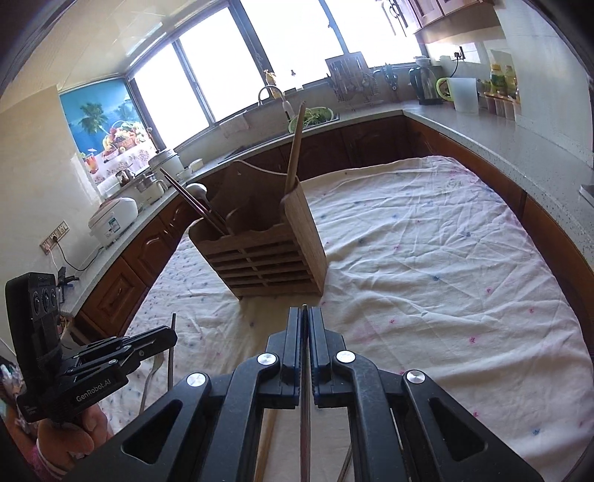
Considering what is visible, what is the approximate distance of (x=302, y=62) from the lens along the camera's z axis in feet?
4.357

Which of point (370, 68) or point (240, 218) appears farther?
point (370, 68)

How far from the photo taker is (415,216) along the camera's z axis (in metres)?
0.346

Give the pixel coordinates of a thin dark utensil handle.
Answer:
[304,400]

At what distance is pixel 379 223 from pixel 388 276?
12.1 cm

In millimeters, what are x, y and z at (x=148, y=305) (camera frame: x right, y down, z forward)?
(-358, 120, 438)

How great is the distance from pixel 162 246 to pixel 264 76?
151.7cm

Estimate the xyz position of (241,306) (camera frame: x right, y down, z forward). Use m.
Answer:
(-0.092, 0.080, 0.333)

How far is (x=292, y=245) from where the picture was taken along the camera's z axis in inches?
9.85

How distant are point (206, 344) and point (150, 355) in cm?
15.9

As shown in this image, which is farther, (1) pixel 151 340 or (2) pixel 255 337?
(2) pixel 255 337

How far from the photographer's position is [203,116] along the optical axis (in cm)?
172.2

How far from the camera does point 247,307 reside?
327mm

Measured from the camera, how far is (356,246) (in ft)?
1.130

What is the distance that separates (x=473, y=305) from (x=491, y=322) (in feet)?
0.104

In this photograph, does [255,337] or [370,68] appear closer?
[255,337]

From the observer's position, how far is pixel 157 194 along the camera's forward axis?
1.349m

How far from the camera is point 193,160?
183.2 cm
